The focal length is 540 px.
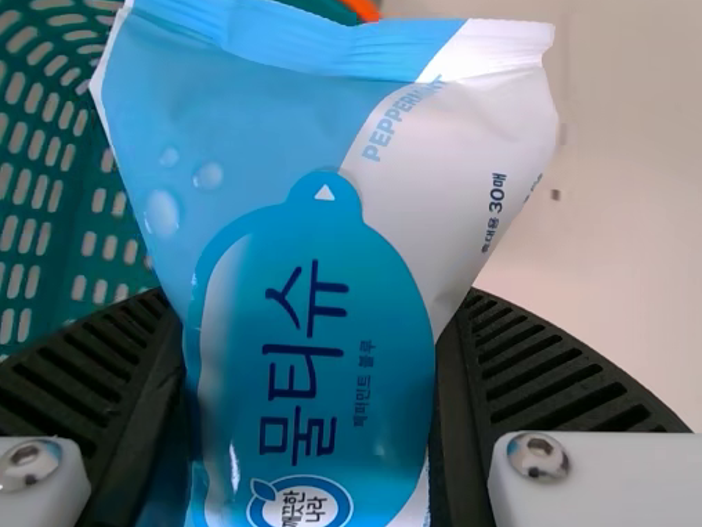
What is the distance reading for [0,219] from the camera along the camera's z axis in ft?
1.211

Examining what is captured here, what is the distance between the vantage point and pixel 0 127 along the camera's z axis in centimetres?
35.2

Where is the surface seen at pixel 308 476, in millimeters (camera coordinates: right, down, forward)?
(-8, 39, 101)

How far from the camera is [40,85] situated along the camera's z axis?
0.378m

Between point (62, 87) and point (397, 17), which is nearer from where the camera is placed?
point (397, 17)

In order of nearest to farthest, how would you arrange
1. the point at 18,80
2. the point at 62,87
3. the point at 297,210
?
the point at 297,210 → the point at 18,80 → the point at 62,87

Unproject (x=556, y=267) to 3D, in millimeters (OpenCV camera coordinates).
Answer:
(125, 2, 326)

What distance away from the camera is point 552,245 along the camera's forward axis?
1.069 feet

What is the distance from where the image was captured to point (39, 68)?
37.1 centimetres

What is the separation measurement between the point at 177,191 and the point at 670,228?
1.077 ft

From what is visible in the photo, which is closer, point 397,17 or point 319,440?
point 319,440

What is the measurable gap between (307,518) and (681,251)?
1.034ft

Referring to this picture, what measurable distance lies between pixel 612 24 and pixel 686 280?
0.167m

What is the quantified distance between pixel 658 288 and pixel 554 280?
66 millimetres

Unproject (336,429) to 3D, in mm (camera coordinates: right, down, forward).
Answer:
(-3, 30, 99)

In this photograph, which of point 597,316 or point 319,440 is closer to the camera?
point 319,440

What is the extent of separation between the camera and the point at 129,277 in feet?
1.481

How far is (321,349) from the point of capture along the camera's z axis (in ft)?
0.313

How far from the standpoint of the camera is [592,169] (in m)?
0.329

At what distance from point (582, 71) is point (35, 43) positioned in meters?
0.360

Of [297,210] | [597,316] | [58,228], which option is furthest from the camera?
[58,228]

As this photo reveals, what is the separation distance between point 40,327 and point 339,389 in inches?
16.38

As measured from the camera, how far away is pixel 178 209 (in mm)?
94
